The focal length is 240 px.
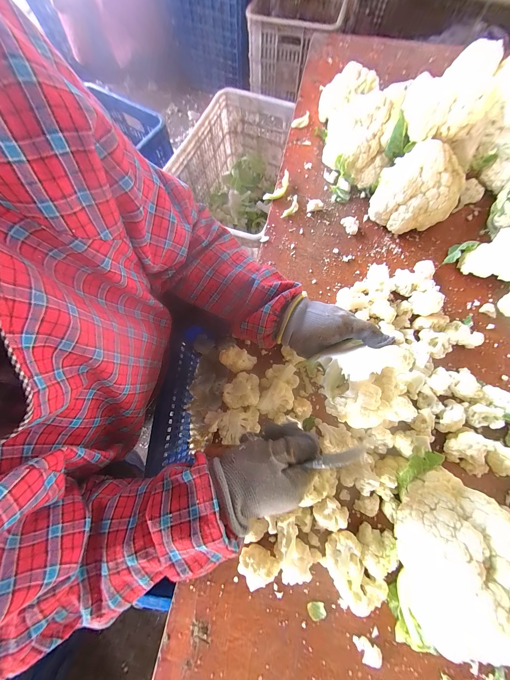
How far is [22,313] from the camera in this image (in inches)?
5.72

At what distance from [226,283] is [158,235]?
0.293ft

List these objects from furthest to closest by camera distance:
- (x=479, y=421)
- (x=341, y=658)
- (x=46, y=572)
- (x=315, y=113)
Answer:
(x=315, y=113) > (x=479, y=421) > (x=341, y=658) > (x=46, y=572)

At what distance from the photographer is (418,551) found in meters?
0.265

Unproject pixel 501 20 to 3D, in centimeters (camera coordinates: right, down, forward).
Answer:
(84.2, -109.0, 80.9)

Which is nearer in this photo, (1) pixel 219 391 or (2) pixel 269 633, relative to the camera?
(2) pixel 269 633

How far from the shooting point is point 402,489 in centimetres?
33.0

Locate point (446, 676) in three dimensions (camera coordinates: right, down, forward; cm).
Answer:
(23.6, 41.3, 29.1)

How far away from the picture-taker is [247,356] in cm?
39.0

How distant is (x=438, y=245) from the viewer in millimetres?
489

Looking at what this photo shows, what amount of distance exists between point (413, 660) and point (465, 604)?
0.143 meters

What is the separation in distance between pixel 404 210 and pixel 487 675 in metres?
0.668

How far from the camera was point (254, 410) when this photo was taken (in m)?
0.367

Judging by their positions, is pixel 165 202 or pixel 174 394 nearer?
pixel 165 202

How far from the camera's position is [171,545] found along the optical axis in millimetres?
186

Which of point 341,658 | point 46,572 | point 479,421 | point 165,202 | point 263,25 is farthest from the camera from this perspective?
point 263,25

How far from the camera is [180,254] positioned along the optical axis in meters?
0.279

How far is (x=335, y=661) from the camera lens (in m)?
0.293

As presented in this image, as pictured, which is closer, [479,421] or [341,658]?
[341,658]

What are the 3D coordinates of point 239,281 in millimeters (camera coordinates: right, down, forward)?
(-19, -72, 292)

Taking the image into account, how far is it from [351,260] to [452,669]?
599 mm

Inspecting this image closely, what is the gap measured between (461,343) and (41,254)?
0.557 metres

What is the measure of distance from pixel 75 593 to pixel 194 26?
174.5 cm
